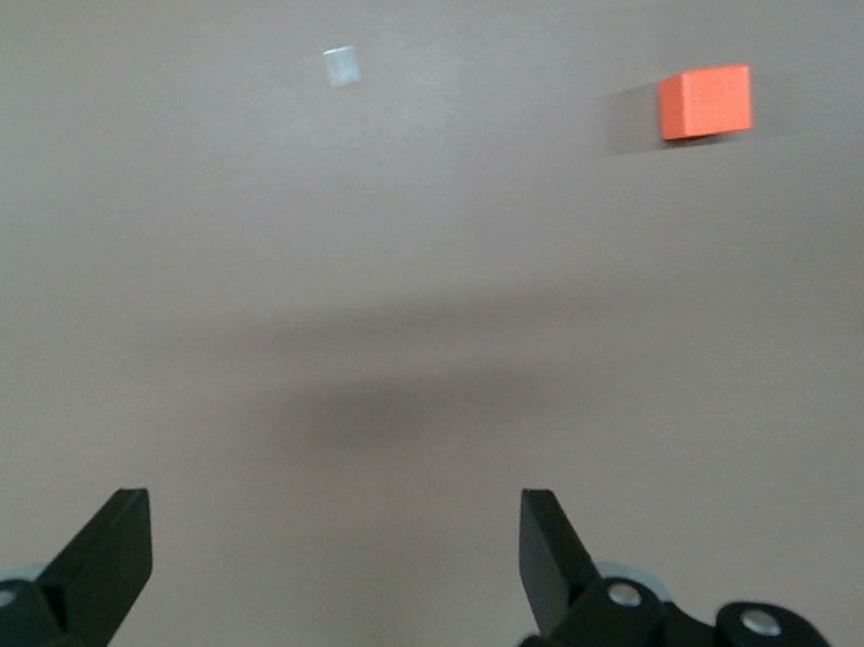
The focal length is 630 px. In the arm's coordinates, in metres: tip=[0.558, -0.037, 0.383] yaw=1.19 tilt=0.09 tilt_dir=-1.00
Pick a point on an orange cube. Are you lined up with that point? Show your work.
Orange cube: at (704, 101)
Going straight down, the gripper lands at: (388, 267)
Error right in the image ≈ 0.244 m
Error up in the image ≈ 0.131 m
Image right, in the arm's axes = (cos(yaw), sin(yaw)) = (cos(1.19), sin(1.19)) = (0.372, 0.928)
Image up, in the arm's axes = (-sin(yaw), cos(yaw)) = (-0.928, 0.372)
Move = error right * image right + error up * image up = 0.244 * (0.372, 0.928) + 0.131 * (-0.928, 0.372) = (-0.031, 0.275) m
New position = tip + move = (0.558, -0.037) + (-0.031, 0.275) = (0.527, 0.238) m
Length of the move = sqrt((-0.031)^2 + 0.275^2) = 0.277 m
Lined up (within 0.02 m)? 0.277 >= 0.02, so no
